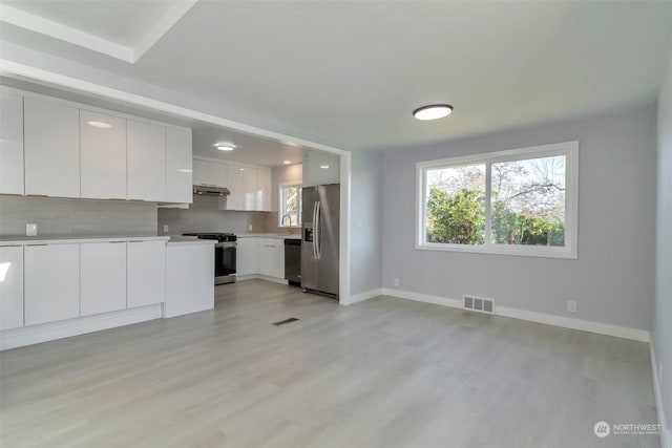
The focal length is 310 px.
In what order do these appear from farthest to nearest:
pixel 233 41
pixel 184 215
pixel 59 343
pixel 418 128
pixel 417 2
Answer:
pixel 184 215, pixel 418 128, pixel 59 343, pixel 233 41, pixel 417 2

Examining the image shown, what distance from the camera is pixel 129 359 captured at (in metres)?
2.73

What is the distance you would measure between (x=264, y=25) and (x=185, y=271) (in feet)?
10.4

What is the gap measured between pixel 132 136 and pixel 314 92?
2.29 m

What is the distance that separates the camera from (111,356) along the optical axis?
278 centimetres

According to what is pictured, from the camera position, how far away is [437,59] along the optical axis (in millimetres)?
2258

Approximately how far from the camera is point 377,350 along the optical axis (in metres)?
2.97

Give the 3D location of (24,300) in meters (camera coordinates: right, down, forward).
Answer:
(-2.89, 0.71, 2.90)

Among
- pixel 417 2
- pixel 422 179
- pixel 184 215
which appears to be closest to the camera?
pixel 417 2

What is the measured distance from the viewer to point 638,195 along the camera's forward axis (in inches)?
128

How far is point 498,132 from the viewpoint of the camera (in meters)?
4.08

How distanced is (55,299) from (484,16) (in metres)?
4.27

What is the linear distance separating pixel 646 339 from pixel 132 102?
5438 mm

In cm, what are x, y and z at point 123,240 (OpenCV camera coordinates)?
(-236, 19, 347)

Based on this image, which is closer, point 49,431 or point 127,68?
point 49,431

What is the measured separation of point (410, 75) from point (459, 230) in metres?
2.76

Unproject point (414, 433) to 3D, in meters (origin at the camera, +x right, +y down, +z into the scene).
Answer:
(0.45, 1.22, 1.81)

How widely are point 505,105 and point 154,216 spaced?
4505 millimetres

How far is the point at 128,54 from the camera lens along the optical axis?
2.35m

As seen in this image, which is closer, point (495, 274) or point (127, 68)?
point (127, 68)

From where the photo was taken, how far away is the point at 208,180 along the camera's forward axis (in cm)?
605

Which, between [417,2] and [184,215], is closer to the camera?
[417,2]

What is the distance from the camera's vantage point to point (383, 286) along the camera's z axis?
5.34 meters
